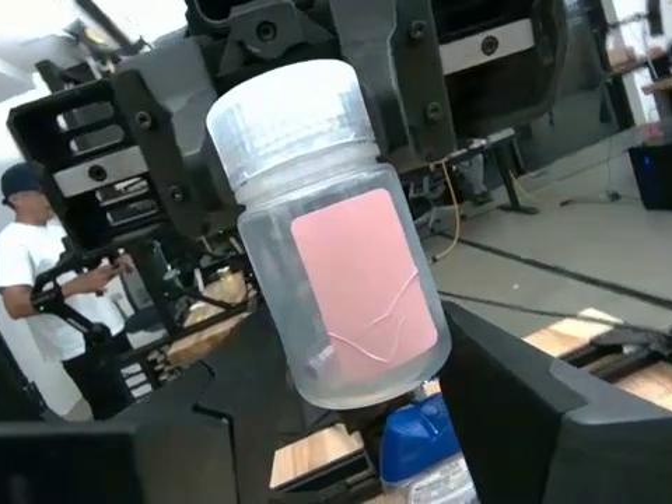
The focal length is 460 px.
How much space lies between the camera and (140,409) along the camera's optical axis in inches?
2.36

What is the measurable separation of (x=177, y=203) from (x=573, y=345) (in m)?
0.679

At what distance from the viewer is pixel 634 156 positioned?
3168mm

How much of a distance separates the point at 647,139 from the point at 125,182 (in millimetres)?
3750

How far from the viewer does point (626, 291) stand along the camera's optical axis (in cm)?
237.2

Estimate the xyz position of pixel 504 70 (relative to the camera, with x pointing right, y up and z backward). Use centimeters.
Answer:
(6.1, 6.6, -16.5)

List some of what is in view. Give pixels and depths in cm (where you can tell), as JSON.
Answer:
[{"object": "fat blue bottle", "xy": [422, 448], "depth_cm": 25.9}, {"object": "person", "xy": [20, 255]}]

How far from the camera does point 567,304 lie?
8.105 ft

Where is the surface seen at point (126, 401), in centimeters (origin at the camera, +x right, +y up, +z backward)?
(-75.6, -53.7, -161.8)

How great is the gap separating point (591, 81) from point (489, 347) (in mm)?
5443

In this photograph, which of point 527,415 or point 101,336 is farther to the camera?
point 101,336

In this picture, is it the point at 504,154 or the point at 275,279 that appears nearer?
the point at 275,279

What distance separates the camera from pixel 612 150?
4.636m

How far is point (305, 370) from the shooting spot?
88mm

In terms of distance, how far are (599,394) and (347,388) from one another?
0.135ft

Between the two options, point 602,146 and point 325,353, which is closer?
point 325,353

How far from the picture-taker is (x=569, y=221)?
364.3 cm

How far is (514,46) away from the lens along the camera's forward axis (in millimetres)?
153
